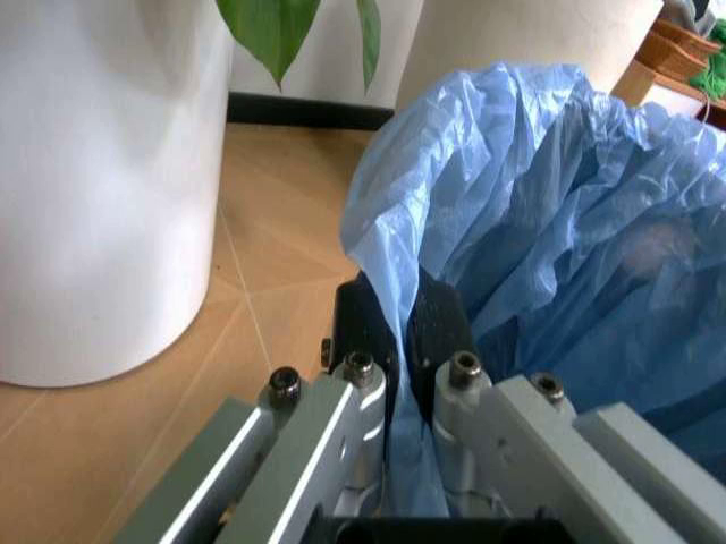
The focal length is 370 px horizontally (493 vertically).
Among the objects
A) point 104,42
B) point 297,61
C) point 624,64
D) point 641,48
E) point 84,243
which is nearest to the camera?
point 104,42

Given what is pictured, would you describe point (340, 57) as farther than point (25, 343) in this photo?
Yes

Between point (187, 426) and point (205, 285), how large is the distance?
17.0cm

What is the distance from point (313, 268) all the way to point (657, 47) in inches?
53.70

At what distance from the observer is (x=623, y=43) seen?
1.999ft

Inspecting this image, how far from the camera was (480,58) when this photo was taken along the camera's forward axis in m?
0.634

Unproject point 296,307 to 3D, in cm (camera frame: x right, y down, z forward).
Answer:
(-11.5, 4.6, 66.5)

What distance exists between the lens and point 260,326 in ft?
2.018

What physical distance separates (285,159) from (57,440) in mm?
630

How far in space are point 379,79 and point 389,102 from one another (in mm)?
72

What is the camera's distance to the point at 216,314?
23.50 inches

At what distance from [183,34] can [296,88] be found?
67.5 cm

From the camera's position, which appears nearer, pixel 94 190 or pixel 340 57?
pixel 94 190

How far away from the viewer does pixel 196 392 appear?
0.514m

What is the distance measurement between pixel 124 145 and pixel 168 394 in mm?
267

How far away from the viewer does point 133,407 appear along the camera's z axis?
472mm

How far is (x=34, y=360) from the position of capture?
422 millimetres

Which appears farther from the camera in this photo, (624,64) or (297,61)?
(297,61)

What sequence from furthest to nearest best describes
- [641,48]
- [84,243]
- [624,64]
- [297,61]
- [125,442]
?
1. [641,48]
2. [297,61]
3. [624,64]
4. [125,442]
5. [84,243]

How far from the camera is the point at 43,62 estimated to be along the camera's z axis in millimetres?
276

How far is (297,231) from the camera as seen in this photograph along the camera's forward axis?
781mm

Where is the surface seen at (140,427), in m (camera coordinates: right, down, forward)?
(-0.277, 0.146, 0.461)

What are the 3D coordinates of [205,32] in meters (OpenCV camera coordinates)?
(-0.149, -0.174, 0.354)
